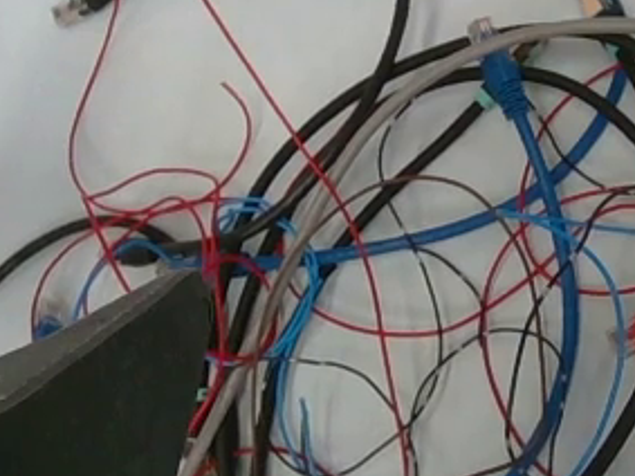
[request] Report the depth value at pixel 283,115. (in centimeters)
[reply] Depth: 42.7 cm.
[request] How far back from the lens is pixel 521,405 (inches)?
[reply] The camera is 13.3 in from pixel 521,405.
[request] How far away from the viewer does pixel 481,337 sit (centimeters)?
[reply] That's 35.3 cm.
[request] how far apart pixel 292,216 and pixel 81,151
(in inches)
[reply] 5.5 in
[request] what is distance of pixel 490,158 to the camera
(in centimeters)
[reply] The camera is 37.2 cm from pixel 490,158.
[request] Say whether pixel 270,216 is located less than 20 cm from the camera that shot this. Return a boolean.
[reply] False
